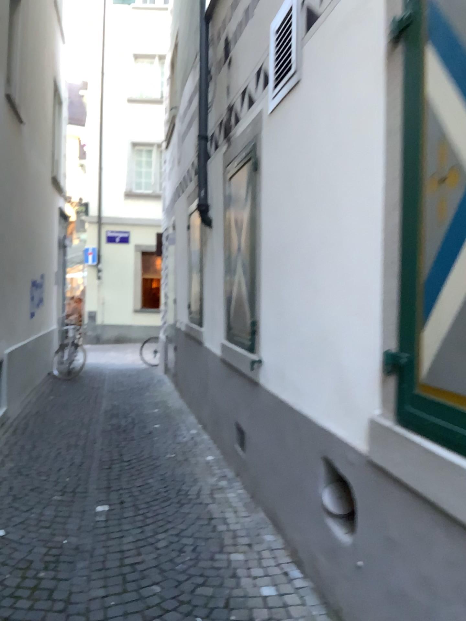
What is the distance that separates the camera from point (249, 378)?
376 centimetres

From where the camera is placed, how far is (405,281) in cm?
174

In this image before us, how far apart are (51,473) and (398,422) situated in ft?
10.2

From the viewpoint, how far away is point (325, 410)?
240 centimetres

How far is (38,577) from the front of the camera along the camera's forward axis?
254 centimetres

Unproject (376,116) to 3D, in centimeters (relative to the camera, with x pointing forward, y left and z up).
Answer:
(193, -53, 69)

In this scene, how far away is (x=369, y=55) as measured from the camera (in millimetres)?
1983

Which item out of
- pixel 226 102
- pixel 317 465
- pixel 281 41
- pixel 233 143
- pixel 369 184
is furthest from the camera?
pixel 226 102

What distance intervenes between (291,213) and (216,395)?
8.16 feet

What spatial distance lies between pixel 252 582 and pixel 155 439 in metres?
2.60

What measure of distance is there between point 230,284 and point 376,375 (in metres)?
2.58

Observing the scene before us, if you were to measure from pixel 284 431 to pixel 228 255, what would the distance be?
1.94 metres

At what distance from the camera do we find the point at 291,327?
2912 mm

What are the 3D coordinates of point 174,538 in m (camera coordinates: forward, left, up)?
(2.96, 0.33, -1.34)

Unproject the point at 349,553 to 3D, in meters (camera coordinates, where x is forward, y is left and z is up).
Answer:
(2.12, -0.48, -1.02)

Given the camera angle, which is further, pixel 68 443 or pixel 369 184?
pixel 68 443

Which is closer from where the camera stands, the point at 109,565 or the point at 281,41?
the point at 109,565

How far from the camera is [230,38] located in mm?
4336

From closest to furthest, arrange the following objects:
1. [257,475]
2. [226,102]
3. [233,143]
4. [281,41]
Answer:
[281,41] < [257,475] < [233,143] < [226,102]

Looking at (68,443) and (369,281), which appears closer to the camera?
(369,281)

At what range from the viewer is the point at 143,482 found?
384 cm

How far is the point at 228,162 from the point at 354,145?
2417 mm

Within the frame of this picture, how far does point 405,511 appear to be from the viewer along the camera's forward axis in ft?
5.54
